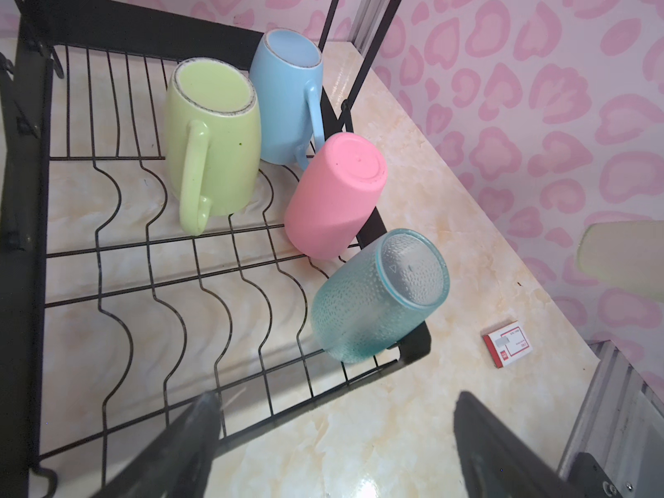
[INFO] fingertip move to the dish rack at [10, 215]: Left: 20.4 cm, up: 2.7 cm and forward: 10.2 cm
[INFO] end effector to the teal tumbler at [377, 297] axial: 8.9 cm
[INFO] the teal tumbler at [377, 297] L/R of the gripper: Right
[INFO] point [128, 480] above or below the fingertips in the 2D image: Below
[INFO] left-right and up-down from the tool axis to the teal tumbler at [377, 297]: Right: 2.8 cm and down: 2.3 cm
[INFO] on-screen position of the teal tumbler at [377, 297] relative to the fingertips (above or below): Above
